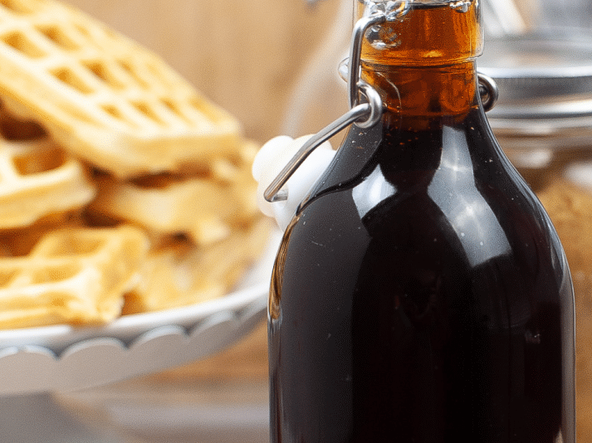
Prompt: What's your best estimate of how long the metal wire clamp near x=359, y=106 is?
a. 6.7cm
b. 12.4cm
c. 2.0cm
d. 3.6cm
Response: a.

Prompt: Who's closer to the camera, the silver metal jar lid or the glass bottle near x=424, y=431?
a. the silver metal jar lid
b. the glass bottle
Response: b.

